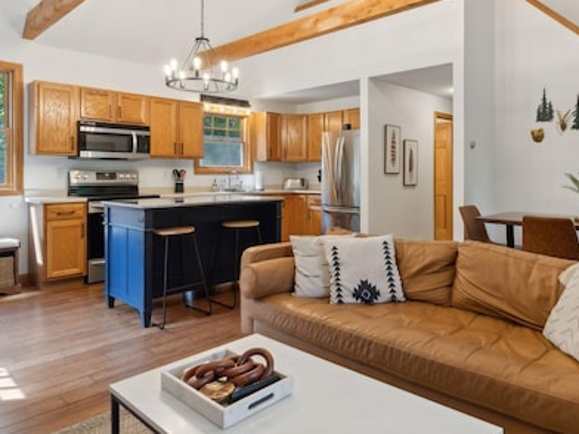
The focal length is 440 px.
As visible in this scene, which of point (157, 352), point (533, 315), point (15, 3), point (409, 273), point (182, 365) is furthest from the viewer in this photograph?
point (15, 3)

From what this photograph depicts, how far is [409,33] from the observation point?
4809 millimetres

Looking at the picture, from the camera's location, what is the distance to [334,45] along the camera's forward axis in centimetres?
568

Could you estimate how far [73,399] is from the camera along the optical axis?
8.75 ft

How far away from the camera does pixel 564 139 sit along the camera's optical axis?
452cm

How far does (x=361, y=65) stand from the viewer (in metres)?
5.31

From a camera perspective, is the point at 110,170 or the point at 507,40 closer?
the point at 507,40

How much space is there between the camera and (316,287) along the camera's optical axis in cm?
274

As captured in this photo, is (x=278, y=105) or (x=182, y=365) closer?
(x=182, y=365)

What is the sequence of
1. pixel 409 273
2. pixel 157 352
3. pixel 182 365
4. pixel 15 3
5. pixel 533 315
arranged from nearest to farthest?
pixel 182 365 < pixel 533 315 < pixel 409 273 < pixel 157 352 < pixel 15 3

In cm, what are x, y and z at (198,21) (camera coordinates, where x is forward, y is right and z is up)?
(573, -114, 253)

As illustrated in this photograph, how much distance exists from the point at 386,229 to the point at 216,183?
8.99 feet

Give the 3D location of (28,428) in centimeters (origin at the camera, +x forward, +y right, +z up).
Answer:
(241, -122, -100)

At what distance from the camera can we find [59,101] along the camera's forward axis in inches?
206

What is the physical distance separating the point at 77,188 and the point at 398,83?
4.05 metres

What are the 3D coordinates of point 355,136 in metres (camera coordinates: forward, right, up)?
(5.44, 0.84, 1.02)

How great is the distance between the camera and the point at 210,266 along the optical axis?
4.44 m

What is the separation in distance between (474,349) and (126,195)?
487cm

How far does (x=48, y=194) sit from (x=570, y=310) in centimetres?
540

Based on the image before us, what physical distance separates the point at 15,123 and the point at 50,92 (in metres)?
0.52

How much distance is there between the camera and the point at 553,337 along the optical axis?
1.86 meters

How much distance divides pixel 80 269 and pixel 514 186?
4969mm

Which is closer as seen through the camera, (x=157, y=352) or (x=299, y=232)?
(x=157, y=352)
